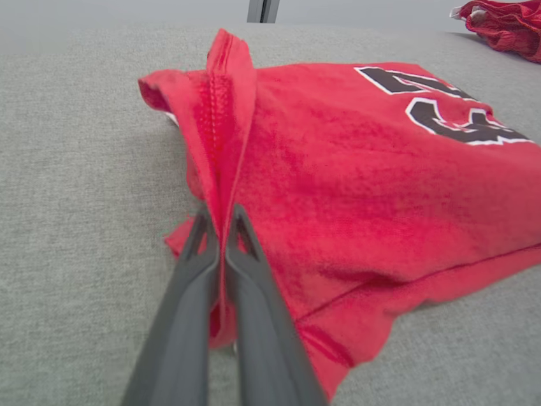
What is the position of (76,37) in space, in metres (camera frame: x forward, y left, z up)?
(0.272, 0.187, 0.161)

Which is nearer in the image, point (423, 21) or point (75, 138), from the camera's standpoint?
point (75, 138)

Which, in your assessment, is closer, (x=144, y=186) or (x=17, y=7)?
(x=144, y=186)

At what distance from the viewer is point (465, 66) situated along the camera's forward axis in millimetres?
359

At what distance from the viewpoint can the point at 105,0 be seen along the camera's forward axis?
53.9cm

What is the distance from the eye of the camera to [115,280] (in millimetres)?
132

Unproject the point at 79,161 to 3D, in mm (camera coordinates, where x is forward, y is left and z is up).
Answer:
(165, 108, 24)

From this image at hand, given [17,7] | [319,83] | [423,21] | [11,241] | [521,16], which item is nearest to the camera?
[11,241]

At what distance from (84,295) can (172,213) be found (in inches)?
2.17

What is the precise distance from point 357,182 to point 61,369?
0.141 meters

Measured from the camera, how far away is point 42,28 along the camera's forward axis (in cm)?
28.1

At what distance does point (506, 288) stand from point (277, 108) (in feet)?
0.504

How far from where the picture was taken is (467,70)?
0.350m

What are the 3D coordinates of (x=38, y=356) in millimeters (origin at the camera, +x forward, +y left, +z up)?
(110, 89, -60)

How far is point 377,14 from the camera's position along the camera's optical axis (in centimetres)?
73.8

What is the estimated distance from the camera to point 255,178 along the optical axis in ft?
0.463

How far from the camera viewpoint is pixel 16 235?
13.2 cm

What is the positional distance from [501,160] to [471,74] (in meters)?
0.239

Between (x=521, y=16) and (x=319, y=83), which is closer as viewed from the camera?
(x=319, y=83)

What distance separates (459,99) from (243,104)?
0.148 meters

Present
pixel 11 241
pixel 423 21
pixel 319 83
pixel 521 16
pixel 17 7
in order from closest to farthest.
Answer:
pixel 11 241 → pixel 319 83 → pixel 521 16 → pixel 17 7 → pixel 423 21

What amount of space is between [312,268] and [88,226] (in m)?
0.107

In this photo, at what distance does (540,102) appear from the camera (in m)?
0.330
